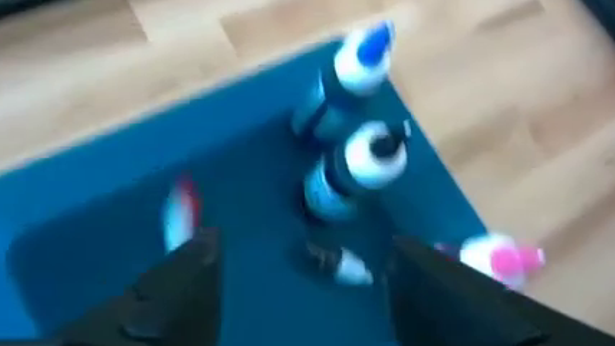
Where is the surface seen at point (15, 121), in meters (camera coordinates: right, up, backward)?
(-0.185, 0.033, -0.278)

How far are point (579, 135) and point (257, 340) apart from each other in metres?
0.329

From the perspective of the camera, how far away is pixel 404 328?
0.313 feet

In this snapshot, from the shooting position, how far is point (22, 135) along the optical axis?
0.276m

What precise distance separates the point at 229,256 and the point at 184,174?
61 mm

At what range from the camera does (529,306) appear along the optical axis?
7.3 centimetres

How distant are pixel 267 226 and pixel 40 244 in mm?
139

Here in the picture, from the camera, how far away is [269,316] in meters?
0.289

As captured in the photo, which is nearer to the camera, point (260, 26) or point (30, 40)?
point (30, 40)

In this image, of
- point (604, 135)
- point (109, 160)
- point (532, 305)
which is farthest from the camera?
point (604, 135)

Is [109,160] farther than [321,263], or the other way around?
[321,263]

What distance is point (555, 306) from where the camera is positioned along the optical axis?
0.358m

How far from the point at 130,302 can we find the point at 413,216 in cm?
27.1

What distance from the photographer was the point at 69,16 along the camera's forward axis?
311 mm

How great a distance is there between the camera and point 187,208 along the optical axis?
0.289 meters

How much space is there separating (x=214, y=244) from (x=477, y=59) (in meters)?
0.381

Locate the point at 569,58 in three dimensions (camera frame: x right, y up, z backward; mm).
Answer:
(243, 107, -453)

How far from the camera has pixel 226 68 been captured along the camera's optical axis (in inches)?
13.26

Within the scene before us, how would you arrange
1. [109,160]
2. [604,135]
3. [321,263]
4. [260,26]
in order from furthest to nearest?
[604,135] > [260,26] > [321,263] > [109,160]

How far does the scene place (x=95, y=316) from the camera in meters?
0.062

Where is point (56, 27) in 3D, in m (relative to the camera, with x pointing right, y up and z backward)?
(-0.174, 0.100, -0.305)

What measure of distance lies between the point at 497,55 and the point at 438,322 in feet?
1.300
